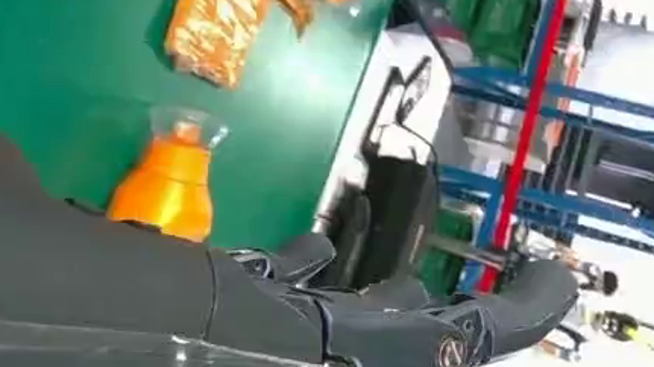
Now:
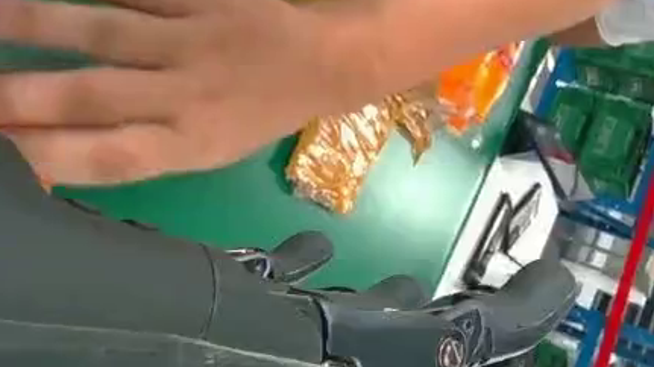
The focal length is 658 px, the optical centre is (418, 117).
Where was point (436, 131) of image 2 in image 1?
[316, 3]
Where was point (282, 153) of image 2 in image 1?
[159, 27]
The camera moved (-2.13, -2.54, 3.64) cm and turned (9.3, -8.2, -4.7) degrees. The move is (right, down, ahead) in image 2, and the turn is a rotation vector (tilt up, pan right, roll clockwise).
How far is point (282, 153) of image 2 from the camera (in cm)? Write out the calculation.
Match in image 1: (159, 27)
Lens distortion: small
Without the rotation = (159, 27) rotated by (-9.3, 8.2, 4.7) degrees = (268, 120)
Shift in y = 120 - 153 = -33 px
Pixels from centre = 120 - 117 = 3 px
Depth = (focal length * move down - pixels from centre * move ahead) / shift = (658 * (-2.54) - 3 * 3.64) / (-33) = (-1671.32 - 10.92) / (-33) = -1682.24 / (-33) = 51.0 cm
